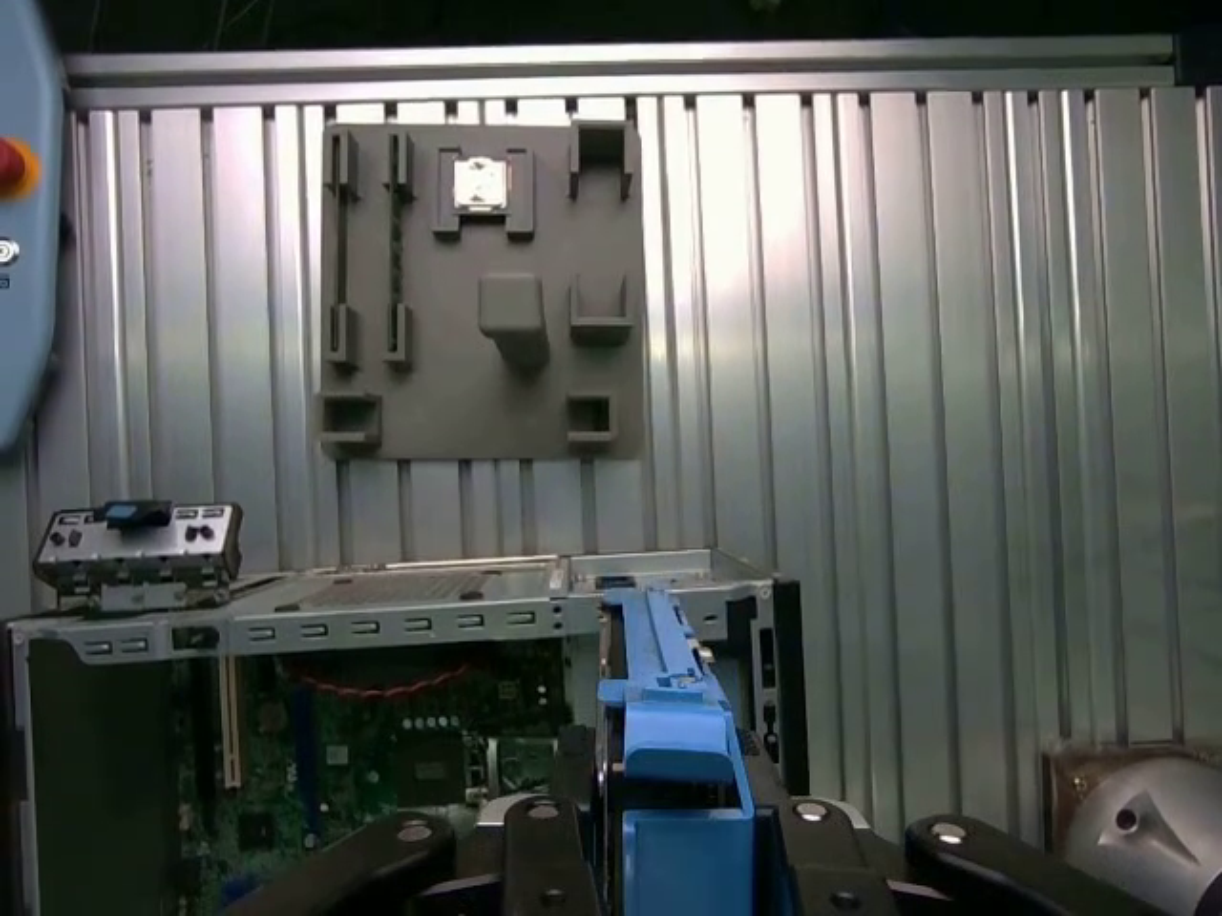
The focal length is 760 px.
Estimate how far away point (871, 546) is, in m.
0.506
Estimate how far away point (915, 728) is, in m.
0.506
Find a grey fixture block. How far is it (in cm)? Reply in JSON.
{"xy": [485, 287], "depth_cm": 35.1}
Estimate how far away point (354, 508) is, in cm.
48.9
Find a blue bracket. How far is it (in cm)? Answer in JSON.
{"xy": [690, 857], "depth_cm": 11.2}
